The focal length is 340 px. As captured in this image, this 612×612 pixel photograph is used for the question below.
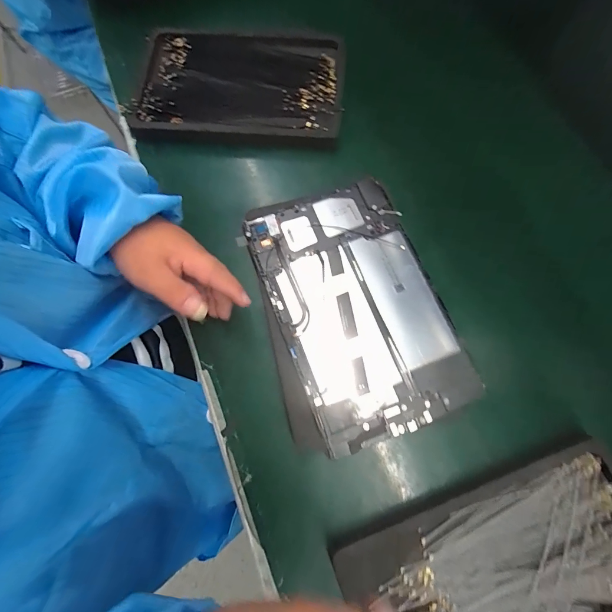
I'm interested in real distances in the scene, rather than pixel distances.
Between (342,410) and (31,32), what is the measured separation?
986mm

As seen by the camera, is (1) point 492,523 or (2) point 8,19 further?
(2) point 8,19

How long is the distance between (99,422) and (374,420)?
21.1 centimetres

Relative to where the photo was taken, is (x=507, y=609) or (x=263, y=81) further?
(x=263, y=81)

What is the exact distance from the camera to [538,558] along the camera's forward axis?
267 millimetres

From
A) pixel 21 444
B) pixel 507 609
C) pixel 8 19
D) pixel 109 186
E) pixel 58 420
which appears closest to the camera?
pixel 21 444

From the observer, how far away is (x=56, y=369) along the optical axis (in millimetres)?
208

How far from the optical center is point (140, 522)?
25.7cm

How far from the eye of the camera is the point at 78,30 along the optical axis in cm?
69.1

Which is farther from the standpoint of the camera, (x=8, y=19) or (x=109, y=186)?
(x=8, y=19)

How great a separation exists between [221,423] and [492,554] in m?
0.25

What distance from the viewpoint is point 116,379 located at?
252mm

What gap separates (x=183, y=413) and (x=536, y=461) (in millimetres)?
311

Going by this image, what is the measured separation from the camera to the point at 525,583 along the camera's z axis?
0.859 feet

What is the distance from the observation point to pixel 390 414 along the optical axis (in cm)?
29.0

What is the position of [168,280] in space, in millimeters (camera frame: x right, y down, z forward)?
(-104, -19, 254)

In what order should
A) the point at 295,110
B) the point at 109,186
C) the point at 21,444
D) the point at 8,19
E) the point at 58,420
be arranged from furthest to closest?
the point at 8,19, the point at 295,110, the point at 109,186, the point at 58,420, the point at 21,444

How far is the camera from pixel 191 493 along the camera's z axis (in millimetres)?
325

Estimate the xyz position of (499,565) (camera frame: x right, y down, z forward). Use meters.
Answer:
(0.154, 0.207, 0.268)

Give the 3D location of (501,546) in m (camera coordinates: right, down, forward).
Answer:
(0.158, 0.194, 0.272)

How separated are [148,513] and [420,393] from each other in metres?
0.24

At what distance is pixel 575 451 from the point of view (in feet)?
0.94

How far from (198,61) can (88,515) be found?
0.48 metres
